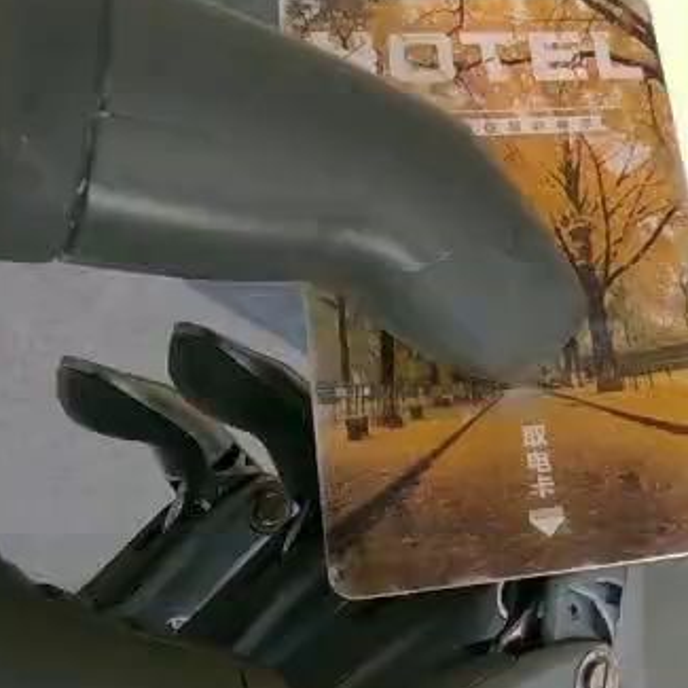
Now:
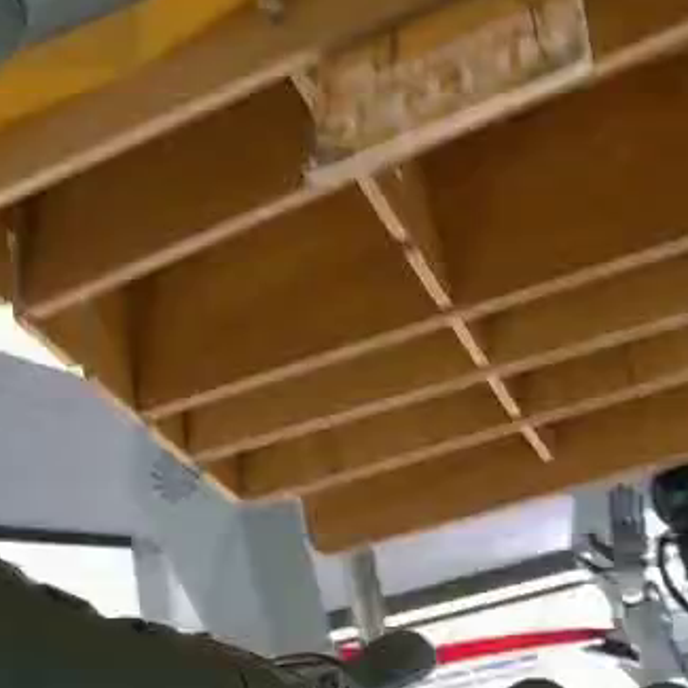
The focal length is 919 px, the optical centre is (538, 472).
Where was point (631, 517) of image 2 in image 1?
out of view
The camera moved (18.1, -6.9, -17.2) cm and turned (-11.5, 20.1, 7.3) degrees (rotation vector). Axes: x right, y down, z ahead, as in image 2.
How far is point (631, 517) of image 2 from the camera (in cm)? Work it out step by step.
Match in image 1: out of view, so can't triangulate
Depth by eye: about 219.2 cm
